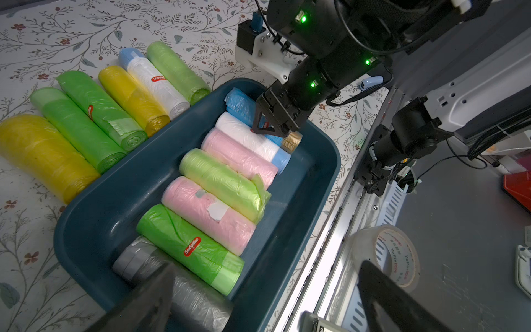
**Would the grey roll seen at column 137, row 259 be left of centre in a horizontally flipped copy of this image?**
no

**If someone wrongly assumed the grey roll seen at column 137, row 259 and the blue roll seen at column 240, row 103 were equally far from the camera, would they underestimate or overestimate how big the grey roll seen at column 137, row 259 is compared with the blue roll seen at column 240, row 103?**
overestimate

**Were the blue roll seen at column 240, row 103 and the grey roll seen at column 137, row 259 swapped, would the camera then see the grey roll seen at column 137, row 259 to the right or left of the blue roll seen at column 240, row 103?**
right

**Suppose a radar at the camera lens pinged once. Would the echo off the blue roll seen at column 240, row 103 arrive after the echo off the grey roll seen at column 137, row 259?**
yes

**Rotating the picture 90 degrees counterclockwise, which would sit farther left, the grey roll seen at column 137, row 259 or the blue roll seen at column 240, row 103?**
the blue roll

